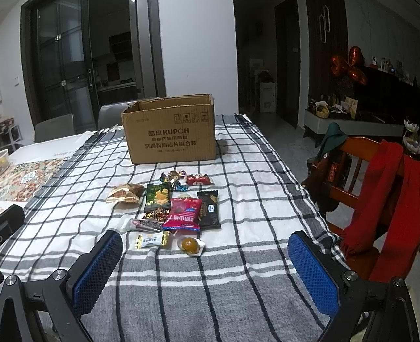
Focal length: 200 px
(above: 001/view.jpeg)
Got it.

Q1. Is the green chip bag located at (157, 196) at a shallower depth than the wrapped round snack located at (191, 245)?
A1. No

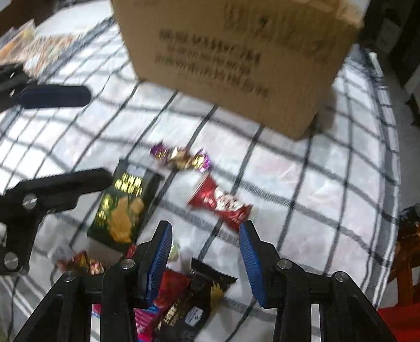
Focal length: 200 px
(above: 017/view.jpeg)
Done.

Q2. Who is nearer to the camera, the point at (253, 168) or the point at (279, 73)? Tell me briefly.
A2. I'd say the point at (279, 73).

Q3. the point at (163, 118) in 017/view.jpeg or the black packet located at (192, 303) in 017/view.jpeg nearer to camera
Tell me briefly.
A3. Should be the black packet located at (192, 303) in 017/view.jpeg.

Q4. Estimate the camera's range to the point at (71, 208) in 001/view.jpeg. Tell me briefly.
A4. Close to 37.4 cm.

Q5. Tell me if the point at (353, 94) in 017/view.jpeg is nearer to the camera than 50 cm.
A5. Yes

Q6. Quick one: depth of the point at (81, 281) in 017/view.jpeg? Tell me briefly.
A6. 6.2 cm from the camera.

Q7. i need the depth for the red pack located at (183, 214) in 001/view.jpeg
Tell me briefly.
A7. I'd say 32.3 cm.

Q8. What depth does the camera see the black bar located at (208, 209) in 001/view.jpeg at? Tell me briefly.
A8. I'd estimate 35.2 cm.

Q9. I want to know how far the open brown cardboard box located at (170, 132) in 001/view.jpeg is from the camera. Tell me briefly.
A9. I'd estimate 48.6 cm.

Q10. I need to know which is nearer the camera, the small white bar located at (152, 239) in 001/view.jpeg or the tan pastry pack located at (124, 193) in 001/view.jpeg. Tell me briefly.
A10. Pretty sure it's the small white bar.

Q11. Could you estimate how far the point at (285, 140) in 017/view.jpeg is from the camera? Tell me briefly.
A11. About 21.4 cm from the camera.

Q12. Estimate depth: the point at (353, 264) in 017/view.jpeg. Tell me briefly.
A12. The depth is 15.4 cm.

